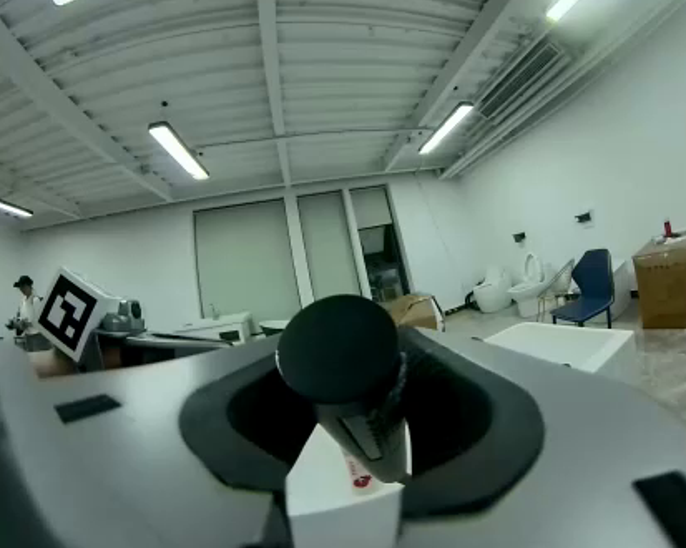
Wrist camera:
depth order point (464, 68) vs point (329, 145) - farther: point (329, 145)
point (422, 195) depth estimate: 4.37 m
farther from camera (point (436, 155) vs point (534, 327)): point (436, 155)
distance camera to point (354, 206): 4.37 m
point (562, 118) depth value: 2.04 m
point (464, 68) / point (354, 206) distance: 2.96 m
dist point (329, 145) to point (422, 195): 2.10 m
